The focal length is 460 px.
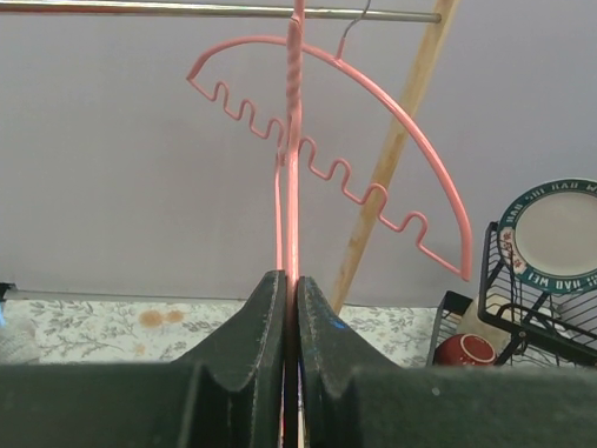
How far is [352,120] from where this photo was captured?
2.378 feet

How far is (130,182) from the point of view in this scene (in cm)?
72.8

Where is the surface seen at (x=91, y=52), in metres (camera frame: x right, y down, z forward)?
(-0.275, -0.228, 0.609)

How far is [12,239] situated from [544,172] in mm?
932

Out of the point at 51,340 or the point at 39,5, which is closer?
the point at 39,5

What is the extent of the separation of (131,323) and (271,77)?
0.469 m

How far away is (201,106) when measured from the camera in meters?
0.676

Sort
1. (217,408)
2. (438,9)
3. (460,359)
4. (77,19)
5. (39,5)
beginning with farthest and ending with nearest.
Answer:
(460,359) → (77,19) → (438,9) → (39,5) → (217,408)

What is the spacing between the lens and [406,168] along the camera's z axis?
31.08 inches

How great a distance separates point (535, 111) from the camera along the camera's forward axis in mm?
763

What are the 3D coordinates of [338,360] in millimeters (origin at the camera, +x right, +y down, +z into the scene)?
(7, 23, 79)

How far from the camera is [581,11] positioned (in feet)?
2.223

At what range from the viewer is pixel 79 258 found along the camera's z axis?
794 mm

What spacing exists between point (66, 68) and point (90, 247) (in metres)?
0.304

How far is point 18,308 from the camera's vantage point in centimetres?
76.0

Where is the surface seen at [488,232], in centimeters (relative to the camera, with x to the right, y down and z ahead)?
(32.1, 1.4, 78.1)

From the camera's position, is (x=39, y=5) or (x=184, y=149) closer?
(x=39, y=5)

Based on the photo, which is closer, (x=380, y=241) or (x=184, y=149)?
(x=184, y=149)

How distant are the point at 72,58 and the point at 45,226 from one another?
0.944 ft

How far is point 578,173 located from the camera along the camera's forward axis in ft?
2.790

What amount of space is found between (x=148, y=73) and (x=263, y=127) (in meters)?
0.180

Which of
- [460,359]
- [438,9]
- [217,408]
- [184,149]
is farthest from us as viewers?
[460,359]

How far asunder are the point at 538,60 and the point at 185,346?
0.725 m
